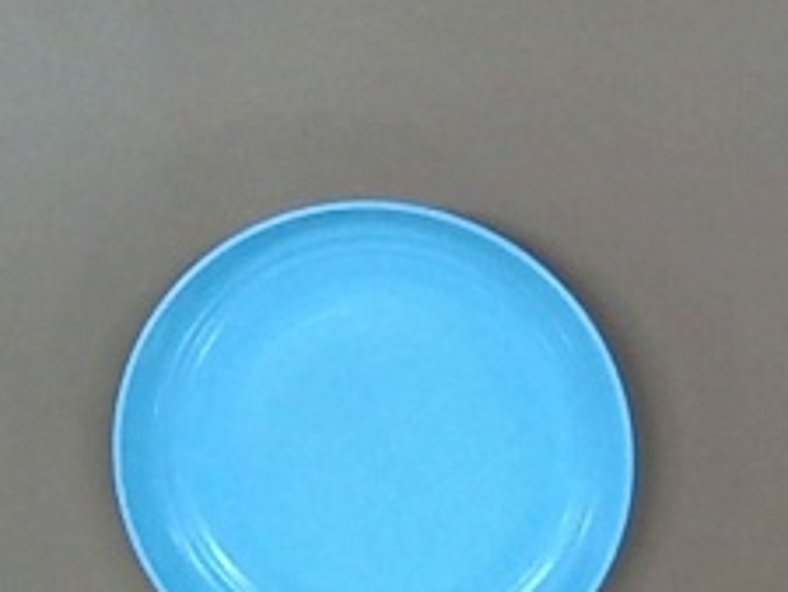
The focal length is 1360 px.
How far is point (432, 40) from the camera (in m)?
0.513
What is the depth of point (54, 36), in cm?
51.4
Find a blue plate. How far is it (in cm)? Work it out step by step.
Position in the image: (372, 432)
Opposite edges: (117, 455), (632, 455)
Span in pixels = 632 - 117 = 515 px
Physical span ≈ 20.0 cm
Distance from the camera = focal length * physical span / span in pixels = 1360 * 20.0 / 515 = 52.8 cm
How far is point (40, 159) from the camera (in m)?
0.523
